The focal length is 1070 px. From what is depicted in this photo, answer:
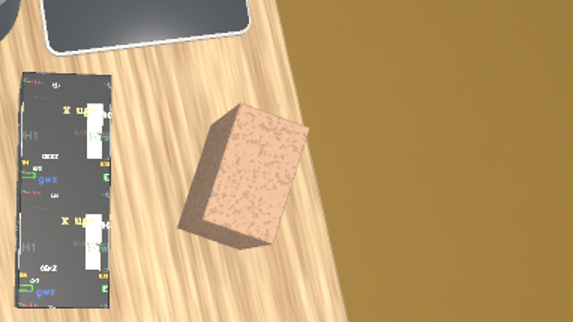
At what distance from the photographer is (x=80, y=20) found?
77.5cm

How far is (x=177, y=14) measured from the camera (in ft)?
2.612

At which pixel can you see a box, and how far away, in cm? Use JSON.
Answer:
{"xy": [243, 178], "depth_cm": 70.3}

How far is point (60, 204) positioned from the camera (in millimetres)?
678

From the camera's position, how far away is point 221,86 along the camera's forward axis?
0.807 meters

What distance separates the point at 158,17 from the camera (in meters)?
0.792

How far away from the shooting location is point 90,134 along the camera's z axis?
689mm

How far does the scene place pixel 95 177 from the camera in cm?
68.6

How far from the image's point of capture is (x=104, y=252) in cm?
68.2
